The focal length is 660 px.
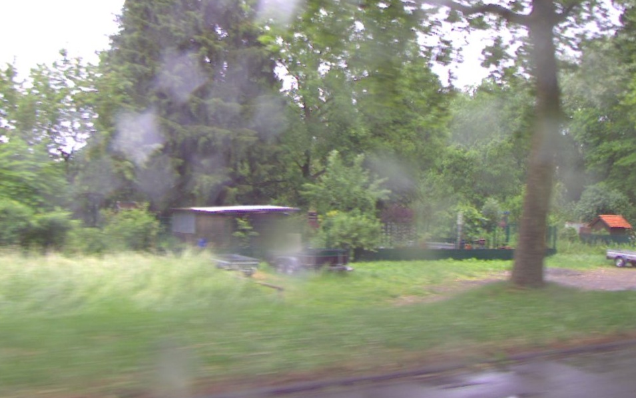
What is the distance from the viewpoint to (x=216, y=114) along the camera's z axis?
36929mm

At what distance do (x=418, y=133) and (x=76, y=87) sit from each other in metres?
24.3

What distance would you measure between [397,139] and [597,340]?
37884mm

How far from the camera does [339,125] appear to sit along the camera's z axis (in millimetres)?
43908

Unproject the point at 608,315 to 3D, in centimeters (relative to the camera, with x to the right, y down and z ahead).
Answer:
(381, 148, 887)

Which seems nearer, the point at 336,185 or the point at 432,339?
the point at 432,339

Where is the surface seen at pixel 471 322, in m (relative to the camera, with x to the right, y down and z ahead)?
(1.76, 1.36, 7.65)

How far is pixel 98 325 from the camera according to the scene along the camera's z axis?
6467 mm

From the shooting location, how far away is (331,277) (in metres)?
21.7

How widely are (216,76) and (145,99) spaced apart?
4.39 meters

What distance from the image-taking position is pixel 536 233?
42.4ft

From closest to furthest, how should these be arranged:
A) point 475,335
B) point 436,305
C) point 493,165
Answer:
point 475,335
point 436,305
point 493,165

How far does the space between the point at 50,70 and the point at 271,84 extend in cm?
1633

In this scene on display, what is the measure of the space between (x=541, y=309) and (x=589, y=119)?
6527 cm

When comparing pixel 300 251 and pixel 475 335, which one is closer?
pixel 475 335

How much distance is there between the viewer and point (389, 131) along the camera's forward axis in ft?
148

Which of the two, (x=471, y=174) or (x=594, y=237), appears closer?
(x=594, y=237)

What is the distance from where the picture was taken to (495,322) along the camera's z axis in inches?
311

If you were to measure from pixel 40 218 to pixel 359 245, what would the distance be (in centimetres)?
1453

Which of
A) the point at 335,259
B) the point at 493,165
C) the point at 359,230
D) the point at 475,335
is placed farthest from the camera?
the point at 493,165

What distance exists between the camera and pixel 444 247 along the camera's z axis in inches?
1337

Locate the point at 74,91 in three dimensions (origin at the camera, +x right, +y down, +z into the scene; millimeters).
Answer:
(-12391, -5259, 32803)

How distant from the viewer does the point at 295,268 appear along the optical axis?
2367 cm
